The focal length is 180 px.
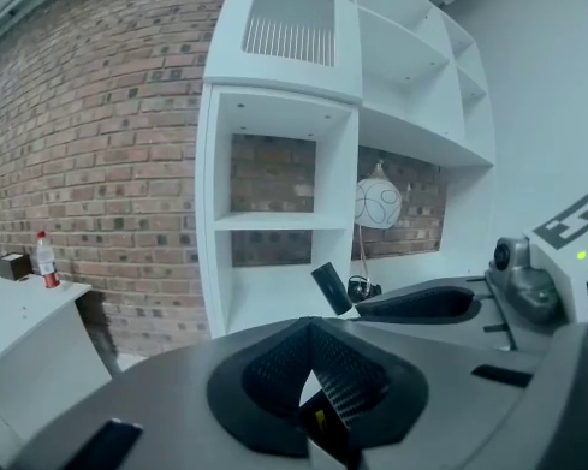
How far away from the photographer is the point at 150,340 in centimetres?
61.5

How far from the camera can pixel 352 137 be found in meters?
0.32

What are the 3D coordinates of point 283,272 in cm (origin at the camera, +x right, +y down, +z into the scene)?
(-3.6, 12.2, 58.7)

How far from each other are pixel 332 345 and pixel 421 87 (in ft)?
2.84

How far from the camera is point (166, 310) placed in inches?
24.02

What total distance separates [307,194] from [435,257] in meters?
0.71

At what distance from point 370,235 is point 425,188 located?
39.0 centimetres

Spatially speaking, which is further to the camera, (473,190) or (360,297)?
(473,190)

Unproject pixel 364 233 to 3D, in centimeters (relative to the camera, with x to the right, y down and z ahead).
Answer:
(29.4, -0.4, 72.0)

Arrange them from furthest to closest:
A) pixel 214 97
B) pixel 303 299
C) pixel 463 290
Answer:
1. pixel 303 299
2. pixel 214 97
3. pixel 463 290

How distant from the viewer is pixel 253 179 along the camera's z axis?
58.5 cm

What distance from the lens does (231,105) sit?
0.30m

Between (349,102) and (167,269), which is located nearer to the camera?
(349,102)

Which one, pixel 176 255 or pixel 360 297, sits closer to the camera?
pixel 360 297

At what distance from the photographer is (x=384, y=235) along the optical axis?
74.4 cm

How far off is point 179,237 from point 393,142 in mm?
780

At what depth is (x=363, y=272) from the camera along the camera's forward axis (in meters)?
0.66

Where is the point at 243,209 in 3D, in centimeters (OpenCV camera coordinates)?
(-17.0, -8.4, 59.9)

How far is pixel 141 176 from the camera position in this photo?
0.50 metres

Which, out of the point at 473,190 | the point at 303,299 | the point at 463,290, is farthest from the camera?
the point at 473,190

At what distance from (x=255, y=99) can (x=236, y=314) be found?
1.564ft

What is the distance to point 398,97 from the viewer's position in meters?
0.56

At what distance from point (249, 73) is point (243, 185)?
1.208 feet
